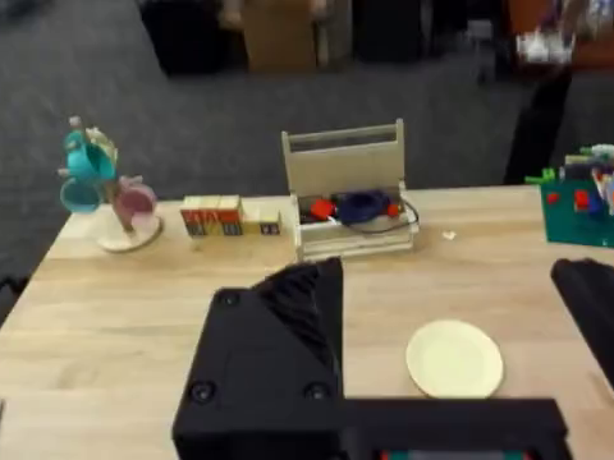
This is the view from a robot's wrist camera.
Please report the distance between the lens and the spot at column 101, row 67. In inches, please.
143.1 in
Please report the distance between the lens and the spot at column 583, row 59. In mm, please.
1345 mm
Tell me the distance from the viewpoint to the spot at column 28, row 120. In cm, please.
314.1 cm
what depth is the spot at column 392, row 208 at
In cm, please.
70.2 cm
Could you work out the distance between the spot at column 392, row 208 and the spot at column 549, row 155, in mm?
1262 mm
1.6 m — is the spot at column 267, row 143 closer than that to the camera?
No
